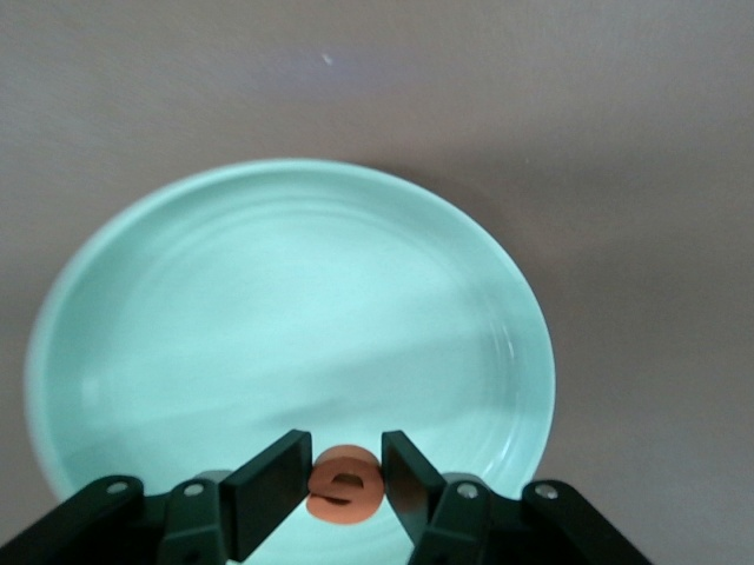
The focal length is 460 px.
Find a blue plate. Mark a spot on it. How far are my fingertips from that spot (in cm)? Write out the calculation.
Where the fingertips would meet: pixel (349, 450), depth ≈ 16.4 cm
Blue plate: pixel (265, 299), depth ≈ 18.1 cm
Forward = object depth − fingertip depth = 18.1 − 16.4 = 1.7 cm
Right of the fingertips ≈ -3.4 cm
Down from the fingertips ≈ -5.4 cm
Straight-line distance = √(forward² + right² + down²) = √(1.7² + (-3.4)² + (-5.4)²) = 6.6 cm
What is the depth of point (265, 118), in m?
0.165
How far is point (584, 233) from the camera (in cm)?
18.8
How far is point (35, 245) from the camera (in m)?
0.173
